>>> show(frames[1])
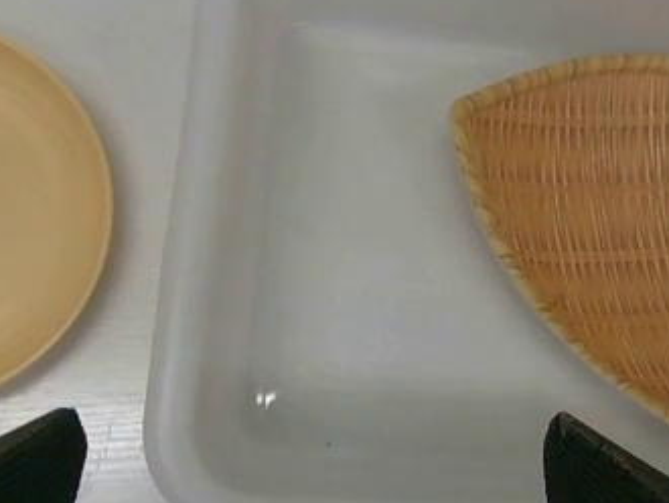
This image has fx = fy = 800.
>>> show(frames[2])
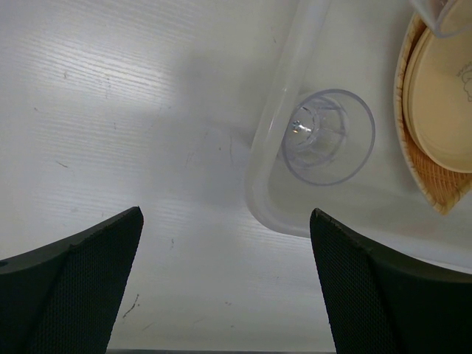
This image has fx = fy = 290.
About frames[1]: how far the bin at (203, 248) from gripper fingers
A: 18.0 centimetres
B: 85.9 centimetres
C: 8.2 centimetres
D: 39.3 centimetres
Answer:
A
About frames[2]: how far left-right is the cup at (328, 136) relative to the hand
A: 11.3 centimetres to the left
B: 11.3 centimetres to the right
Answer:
B
